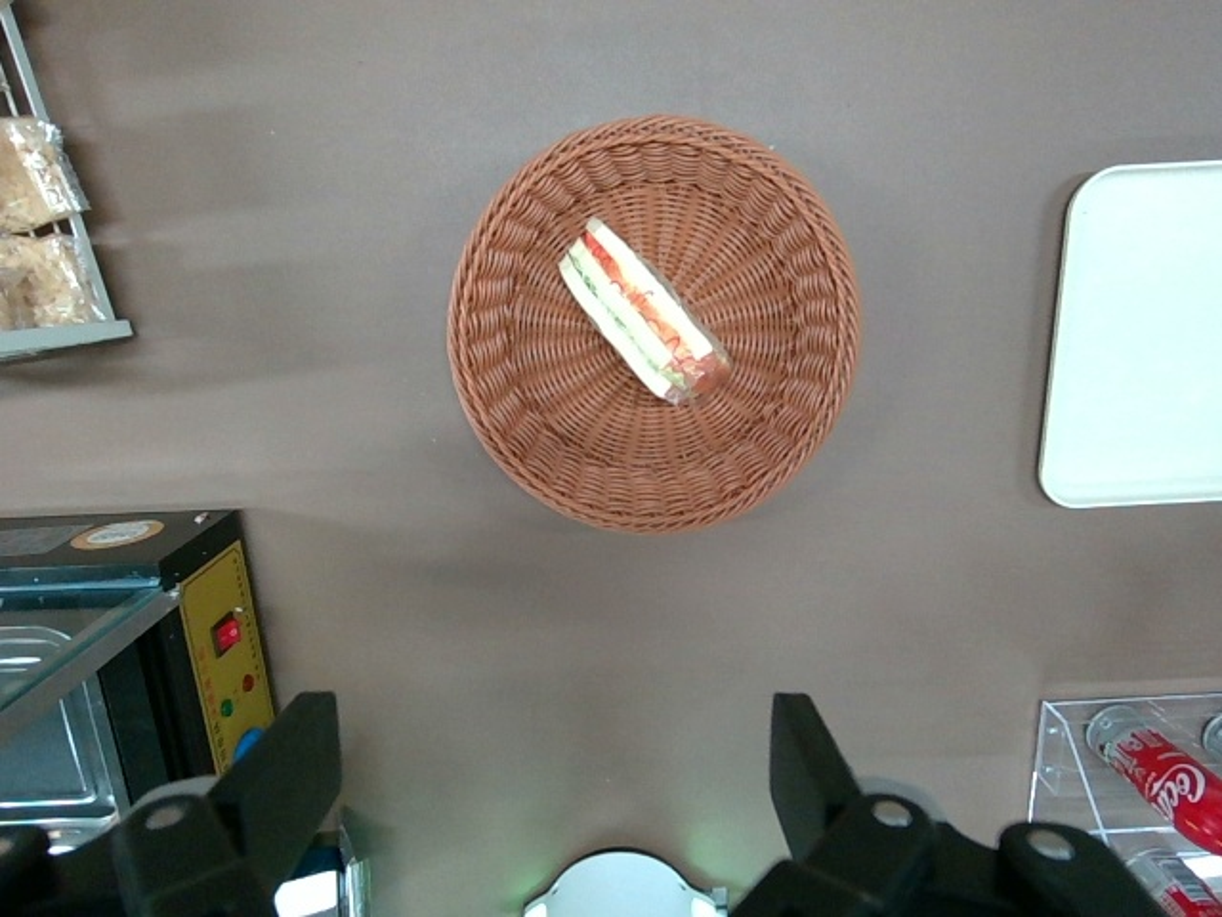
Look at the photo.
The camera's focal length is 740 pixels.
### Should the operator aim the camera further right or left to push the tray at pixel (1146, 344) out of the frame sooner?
Left.

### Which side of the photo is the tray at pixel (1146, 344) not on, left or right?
Left.

